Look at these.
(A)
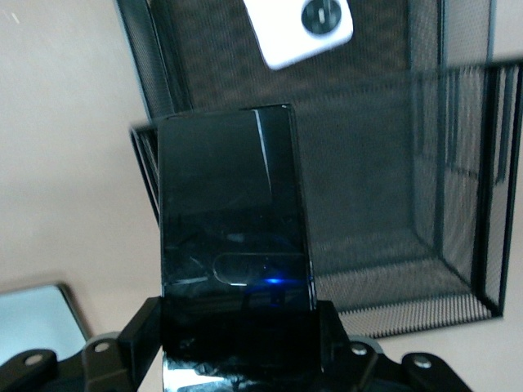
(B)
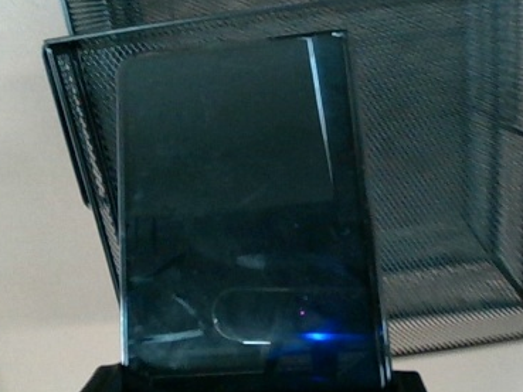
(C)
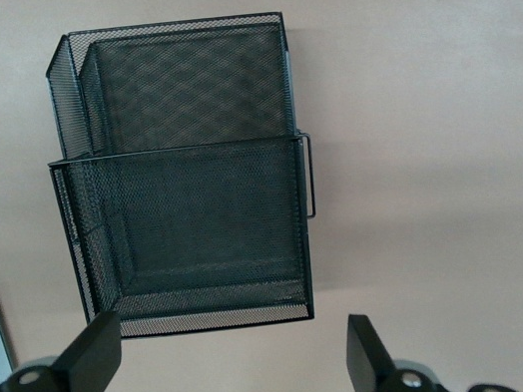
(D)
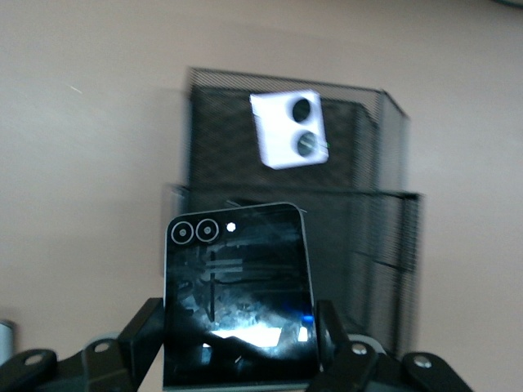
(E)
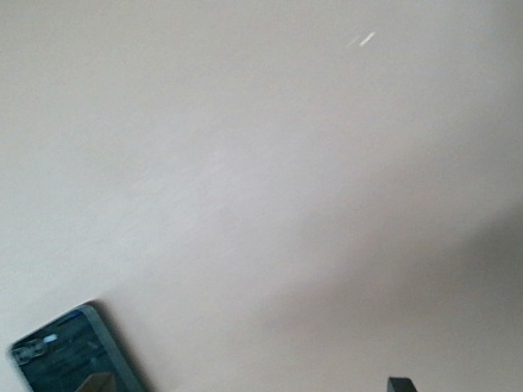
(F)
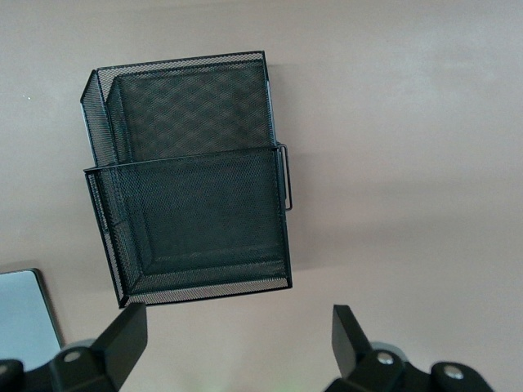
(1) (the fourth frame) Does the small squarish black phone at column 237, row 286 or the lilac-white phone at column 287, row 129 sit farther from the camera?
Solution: lilac-white phone
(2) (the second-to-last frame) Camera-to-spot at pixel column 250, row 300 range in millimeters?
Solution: 314
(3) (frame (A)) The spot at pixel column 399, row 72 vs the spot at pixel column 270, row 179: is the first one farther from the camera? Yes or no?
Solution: Yes.
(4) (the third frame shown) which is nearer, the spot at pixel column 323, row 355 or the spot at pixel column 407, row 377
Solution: spot at pixel column 407, row 377
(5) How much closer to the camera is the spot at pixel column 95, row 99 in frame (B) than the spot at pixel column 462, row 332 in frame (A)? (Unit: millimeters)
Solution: 162
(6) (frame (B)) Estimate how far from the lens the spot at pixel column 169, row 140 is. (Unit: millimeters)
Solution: 162
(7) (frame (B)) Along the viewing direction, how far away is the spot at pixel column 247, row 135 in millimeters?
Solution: 159
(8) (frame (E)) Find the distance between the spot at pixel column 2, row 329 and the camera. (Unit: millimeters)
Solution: 343
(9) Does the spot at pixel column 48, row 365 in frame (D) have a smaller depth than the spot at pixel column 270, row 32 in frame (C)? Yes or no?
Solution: Yes.
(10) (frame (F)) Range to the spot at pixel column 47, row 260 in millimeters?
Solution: 577
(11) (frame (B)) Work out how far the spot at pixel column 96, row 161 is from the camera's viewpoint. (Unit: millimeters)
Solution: 297
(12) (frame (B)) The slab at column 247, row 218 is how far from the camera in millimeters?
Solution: 157
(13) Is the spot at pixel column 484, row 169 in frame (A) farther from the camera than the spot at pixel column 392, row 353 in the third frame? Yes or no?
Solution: No.
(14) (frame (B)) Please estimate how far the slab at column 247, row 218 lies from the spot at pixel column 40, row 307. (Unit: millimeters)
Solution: 390
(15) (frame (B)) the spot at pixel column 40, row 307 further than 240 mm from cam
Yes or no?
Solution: Yes.
